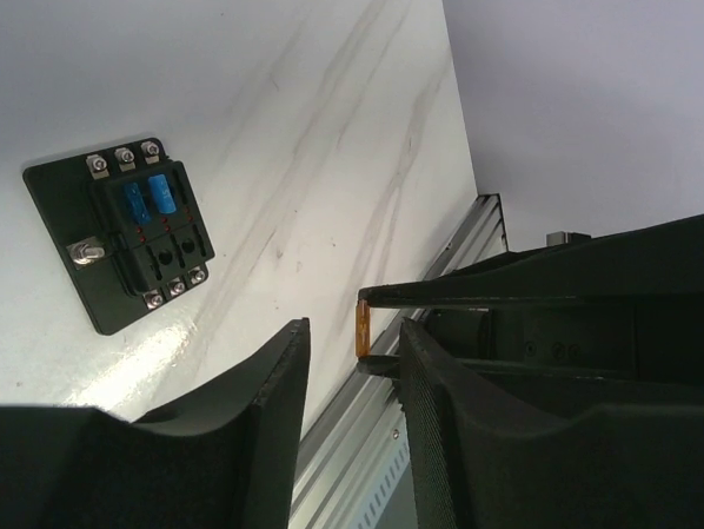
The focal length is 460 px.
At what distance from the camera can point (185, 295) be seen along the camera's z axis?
270 millimetres

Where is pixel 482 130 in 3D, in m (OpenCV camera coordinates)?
(0.188, -0.194, 0.666)

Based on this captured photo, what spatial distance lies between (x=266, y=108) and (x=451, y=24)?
387 millimetres

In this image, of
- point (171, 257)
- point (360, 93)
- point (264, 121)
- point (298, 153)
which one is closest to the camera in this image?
point (171, 257)

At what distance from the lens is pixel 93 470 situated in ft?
0.122

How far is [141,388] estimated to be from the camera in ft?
0.811

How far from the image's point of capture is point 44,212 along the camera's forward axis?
0.206 metres

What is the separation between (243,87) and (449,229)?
35.8 centimetres

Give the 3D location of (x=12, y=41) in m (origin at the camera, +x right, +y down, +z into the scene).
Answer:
(-0.146, -0.096, 0.198)

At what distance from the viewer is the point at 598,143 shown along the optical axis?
0.606m

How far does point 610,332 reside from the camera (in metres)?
0.159

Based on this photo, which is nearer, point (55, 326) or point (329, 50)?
point (55, 326)

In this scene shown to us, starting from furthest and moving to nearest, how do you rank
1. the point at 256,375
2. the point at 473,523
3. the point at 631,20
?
the point at 631,20 > the point at 256,375 > the point at 473,523

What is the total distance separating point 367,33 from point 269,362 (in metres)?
0.407

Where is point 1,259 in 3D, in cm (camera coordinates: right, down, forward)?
(-14.9, -0.2, 19.4)

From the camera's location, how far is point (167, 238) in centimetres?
23.7

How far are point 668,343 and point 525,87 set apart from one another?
1.790ft

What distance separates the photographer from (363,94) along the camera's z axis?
0.424 metres

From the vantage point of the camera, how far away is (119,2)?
236 millimetres

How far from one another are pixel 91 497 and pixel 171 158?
0.251 m

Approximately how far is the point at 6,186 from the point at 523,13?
57.6 centimetres

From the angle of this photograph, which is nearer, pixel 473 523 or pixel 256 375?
pixel 473 523

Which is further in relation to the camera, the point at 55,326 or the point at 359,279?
the point at 359,279
